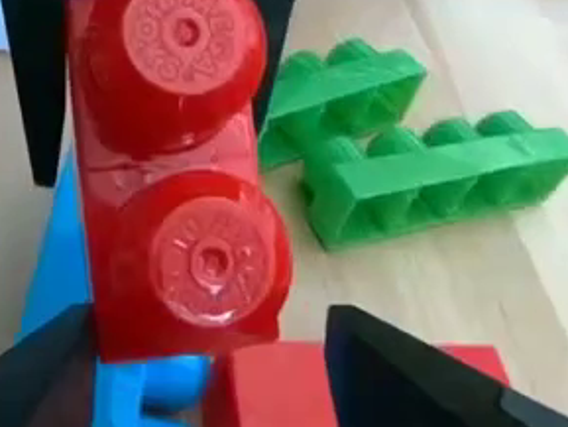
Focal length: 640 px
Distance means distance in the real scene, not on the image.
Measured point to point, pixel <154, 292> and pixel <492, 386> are 44 mm apart.
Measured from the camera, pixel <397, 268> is 275 mm away.
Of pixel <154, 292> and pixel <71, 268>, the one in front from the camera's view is pixel <154, 292>.
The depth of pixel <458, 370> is 84 mm.
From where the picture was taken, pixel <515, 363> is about 269 mm away.
